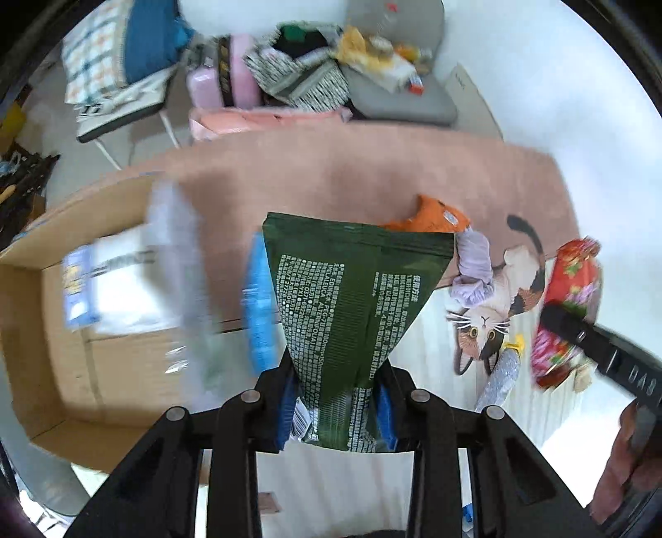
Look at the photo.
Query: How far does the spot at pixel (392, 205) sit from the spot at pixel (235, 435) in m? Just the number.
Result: 0.300
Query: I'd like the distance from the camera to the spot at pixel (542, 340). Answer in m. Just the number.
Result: 0.339
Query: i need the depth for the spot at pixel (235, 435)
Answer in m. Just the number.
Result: 0.057
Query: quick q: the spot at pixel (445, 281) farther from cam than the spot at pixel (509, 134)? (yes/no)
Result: No
